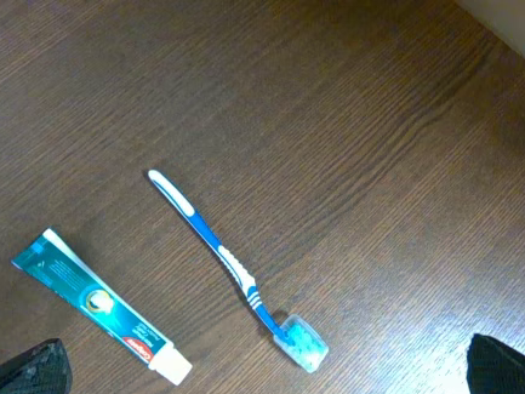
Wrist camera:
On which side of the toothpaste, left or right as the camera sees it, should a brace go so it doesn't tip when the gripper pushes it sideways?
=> left
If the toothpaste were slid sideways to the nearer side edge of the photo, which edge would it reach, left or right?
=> left
